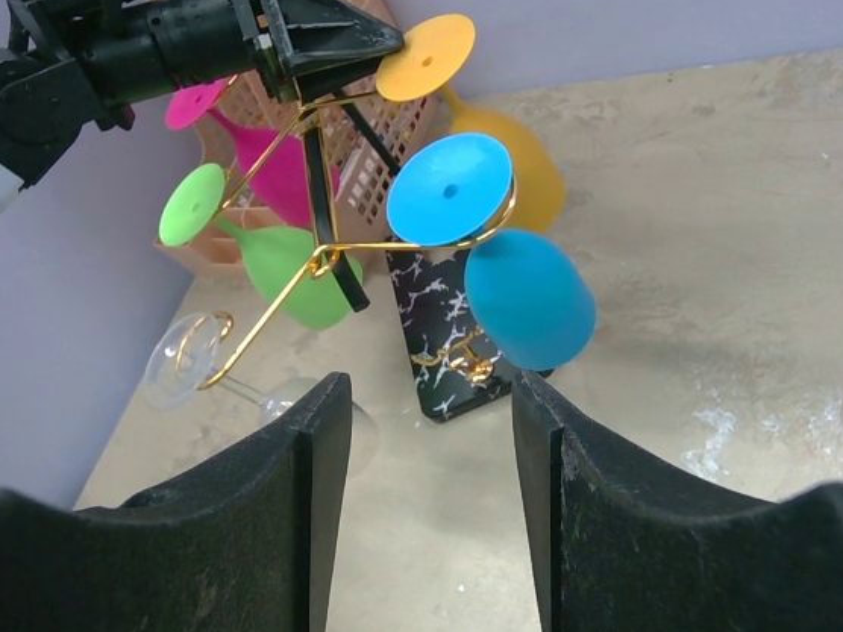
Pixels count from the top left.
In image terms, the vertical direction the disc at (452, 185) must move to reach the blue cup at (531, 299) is down.
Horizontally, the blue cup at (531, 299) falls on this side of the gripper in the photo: right
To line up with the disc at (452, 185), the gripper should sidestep right.
